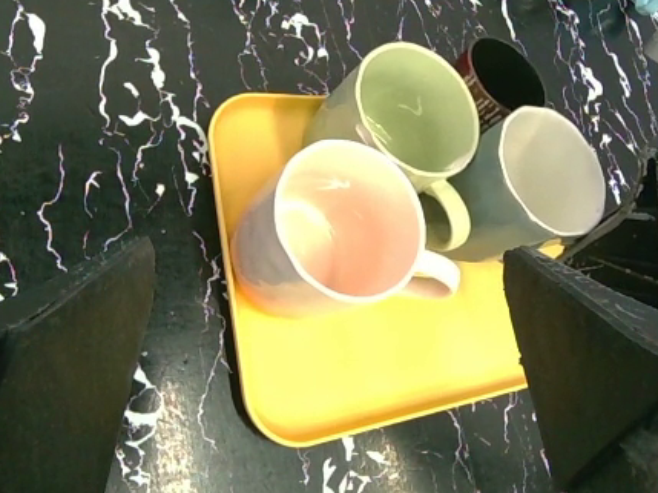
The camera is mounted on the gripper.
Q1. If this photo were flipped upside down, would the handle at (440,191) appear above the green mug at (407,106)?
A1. Yes.

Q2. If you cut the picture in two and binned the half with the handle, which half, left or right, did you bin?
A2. Right.

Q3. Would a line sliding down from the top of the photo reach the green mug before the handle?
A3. Yes.

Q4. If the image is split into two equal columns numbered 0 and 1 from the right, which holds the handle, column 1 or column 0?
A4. Column 0.

